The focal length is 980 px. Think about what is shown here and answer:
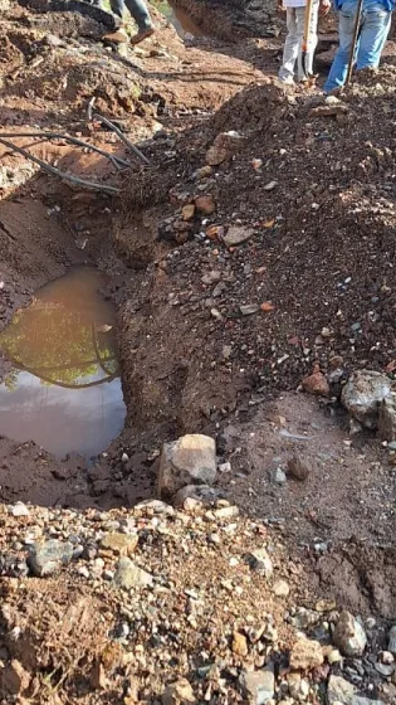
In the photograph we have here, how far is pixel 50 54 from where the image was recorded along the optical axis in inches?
311

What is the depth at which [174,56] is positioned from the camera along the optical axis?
969cm

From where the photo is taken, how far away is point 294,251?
499 cm

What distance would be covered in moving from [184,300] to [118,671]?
2589 millimetres

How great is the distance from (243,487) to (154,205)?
10.0ft

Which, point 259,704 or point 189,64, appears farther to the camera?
point 189,64

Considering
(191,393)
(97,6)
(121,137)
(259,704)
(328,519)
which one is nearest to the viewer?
(259,704)

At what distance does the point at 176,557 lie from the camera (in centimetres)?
315

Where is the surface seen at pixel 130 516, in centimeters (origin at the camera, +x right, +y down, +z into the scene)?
(-23, 55, 340)

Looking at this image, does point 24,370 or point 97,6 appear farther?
point 97,6

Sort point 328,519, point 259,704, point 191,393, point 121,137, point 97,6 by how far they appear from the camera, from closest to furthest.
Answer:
point 259,704, point 328,519, point 191,393, point 121,137, point 97,6

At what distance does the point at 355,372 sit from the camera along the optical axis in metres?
4.16

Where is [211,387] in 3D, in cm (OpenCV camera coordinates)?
(6, 15, 448)

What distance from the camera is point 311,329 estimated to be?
14.8 feet

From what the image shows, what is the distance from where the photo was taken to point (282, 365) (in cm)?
439

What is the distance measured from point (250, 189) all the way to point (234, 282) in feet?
2.86

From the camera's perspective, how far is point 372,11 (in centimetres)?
703

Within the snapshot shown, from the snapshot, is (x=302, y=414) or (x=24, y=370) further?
(x=24, y=370)

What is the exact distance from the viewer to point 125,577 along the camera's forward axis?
9.87ft

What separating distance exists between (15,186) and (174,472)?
3374 mm

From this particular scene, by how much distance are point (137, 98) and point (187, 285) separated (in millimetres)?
3151

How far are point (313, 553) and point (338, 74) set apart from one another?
4912 millimetres

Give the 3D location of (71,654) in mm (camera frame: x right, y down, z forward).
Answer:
(-348, 809, 2786)
